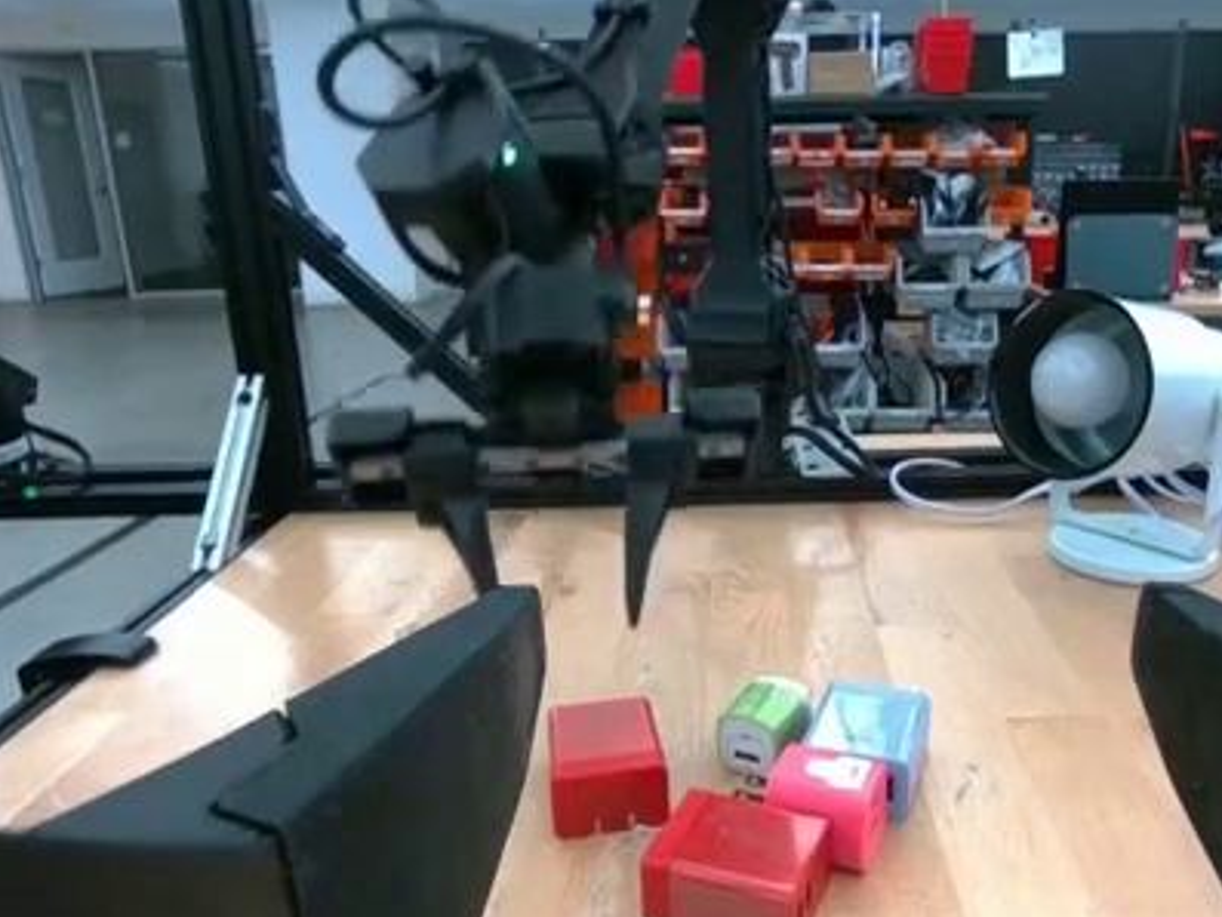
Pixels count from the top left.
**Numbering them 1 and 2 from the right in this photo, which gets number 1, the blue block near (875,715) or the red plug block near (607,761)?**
the blue block

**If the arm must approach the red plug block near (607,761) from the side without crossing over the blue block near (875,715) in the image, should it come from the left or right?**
left

